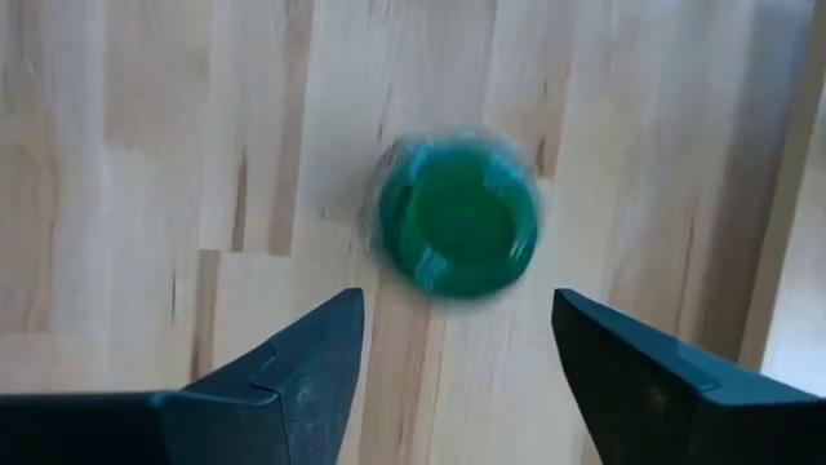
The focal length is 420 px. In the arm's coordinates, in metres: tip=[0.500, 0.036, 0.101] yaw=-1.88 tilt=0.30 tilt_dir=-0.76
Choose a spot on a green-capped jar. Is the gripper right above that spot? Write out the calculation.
Green-capped jar: pixel (454, 229)
Going straight down, the gripper lands at: (460, 305)
Error right in the picture ≈ -0.002 m
Error up in the picture ≈ 0.019 m
Picture right, in the arm's axes = (cos(yaw), sin(yaw)) = (cos(-1.88), sin(-1.88)) = (-0.304, -0.953)
Picture up, in the arm's axes = (-sin(yaw), cos(yaw)) = (0.953, -0.304)
Move = error right × picture right + error up × picture up = -0.002 × (-0.304, -0.953) + 0.019 × (0.953, -0.304) = (0.019, -0.004) m
Target = tip + move = (0.500, 0.036) + (0.019, -0.004) = (0.519, 0.032) m
Length of the move = √(0.019² + (-0.004)²) = 0.019 m
Lined up (within 0.02 m)? 0.019 < 0.02, so yes
